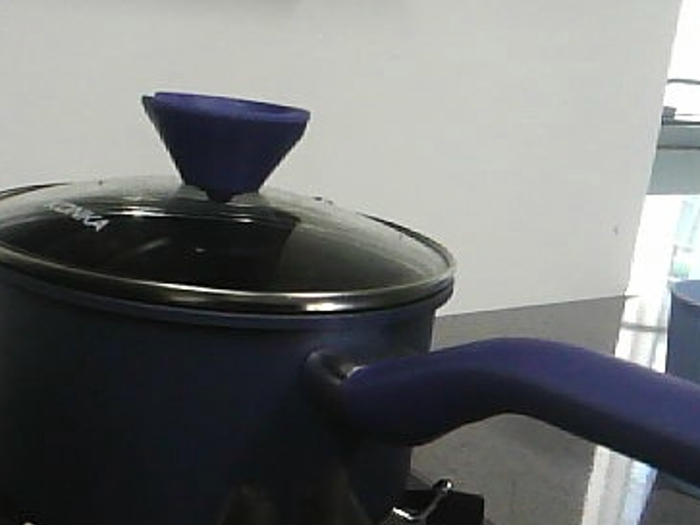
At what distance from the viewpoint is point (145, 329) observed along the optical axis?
0.258 meters

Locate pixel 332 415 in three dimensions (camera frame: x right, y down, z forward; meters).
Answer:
(-0.005, 0.043, 0.265)

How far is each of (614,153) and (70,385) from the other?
0.694 metres

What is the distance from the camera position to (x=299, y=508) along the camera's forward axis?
0.911 feet

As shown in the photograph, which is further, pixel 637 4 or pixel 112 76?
pixel 637 4

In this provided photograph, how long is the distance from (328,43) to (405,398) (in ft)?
1.512

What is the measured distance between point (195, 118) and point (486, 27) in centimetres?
49.2

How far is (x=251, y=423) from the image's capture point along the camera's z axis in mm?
267

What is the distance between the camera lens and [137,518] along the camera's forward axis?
0.890 ft

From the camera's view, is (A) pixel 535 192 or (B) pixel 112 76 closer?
(B) pixel 112 76

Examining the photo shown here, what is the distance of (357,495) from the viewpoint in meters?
0.283

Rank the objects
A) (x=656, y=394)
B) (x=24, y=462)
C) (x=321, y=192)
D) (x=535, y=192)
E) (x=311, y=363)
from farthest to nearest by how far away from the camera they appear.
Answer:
(x=535, y=192) > (x=321, y=192) > (x=24, y=462) > (x=311, y=363) > (x=656, y=394)

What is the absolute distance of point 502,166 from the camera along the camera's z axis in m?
0.793

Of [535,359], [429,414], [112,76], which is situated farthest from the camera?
[112,76]

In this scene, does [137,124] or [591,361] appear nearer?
[591,361]

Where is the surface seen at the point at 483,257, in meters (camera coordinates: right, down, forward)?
(0.111, -0.004, 0.804)

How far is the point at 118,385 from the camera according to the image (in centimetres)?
26.4

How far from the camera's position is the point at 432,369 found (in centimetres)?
23.6

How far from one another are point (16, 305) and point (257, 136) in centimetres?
9.1

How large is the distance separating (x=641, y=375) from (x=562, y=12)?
25.44 inches

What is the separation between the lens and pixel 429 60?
719 mm

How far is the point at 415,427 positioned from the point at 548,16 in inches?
23.96

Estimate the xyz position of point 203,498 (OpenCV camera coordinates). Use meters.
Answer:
(-0.042, 0.068, 0.270)
